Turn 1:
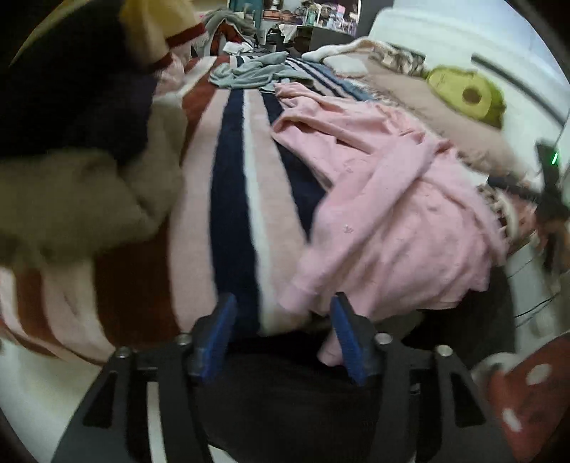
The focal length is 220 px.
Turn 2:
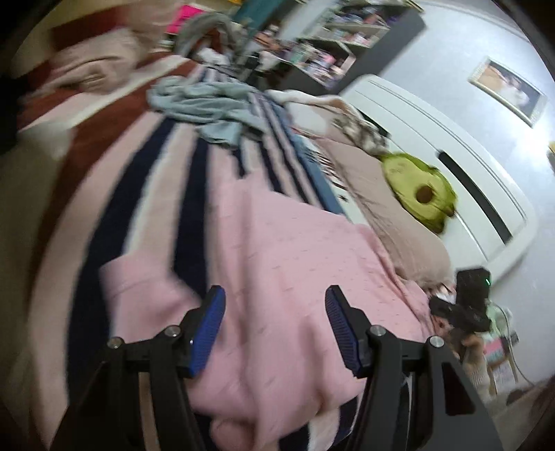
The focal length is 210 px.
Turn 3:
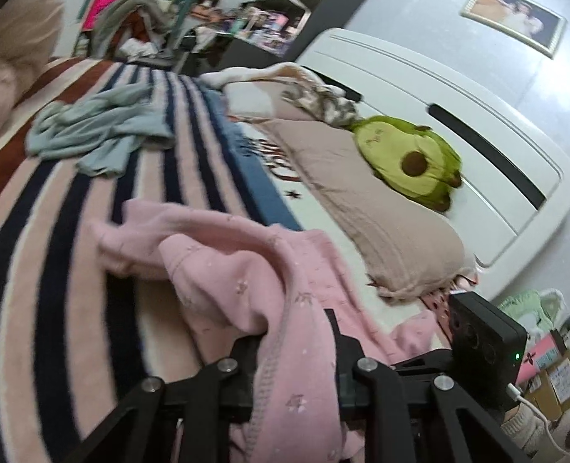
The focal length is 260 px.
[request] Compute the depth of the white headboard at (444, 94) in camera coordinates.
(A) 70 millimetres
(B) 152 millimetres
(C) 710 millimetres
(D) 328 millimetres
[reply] (C)
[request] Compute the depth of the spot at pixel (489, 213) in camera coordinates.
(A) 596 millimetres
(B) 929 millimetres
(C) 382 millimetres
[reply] (A)
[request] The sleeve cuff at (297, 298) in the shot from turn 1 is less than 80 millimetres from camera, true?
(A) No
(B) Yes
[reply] (A)
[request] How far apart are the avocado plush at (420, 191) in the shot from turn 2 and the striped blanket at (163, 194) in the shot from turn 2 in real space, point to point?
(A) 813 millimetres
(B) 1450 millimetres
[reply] (A)
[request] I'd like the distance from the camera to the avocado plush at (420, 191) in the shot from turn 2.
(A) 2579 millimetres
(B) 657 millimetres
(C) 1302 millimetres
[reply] (B)
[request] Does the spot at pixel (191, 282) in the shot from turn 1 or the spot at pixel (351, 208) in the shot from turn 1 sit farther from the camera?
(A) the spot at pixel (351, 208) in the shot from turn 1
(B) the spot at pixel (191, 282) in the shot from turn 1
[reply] (A)
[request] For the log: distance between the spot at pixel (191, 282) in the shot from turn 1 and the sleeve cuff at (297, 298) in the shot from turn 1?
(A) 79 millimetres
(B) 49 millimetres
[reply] (A)
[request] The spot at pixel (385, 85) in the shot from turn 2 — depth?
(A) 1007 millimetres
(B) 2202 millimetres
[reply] (A)
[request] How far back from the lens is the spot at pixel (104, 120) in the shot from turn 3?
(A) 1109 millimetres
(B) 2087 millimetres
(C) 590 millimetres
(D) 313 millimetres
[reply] (D)
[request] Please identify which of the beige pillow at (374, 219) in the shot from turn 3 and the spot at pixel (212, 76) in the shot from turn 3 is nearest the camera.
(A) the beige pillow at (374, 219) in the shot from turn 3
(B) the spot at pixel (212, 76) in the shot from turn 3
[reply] (A)
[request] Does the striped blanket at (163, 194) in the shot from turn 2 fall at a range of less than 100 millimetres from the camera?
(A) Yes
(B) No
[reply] (B)
